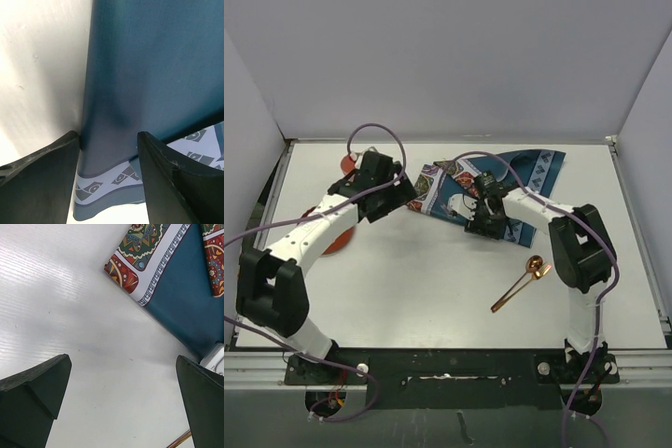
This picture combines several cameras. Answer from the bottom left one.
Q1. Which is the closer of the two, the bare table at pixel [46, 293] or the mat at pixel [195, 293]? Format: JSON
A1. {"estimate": "bare table"}

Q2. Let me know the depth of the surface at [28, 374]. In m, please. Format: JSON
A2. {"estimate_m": 0.102}

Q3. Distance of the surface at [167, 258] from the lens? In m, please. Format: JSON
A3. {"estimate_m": 0.286}

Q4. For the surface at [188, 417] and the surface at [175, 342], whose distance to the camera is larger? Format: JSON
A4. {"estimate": "surface at [175, 342]"}

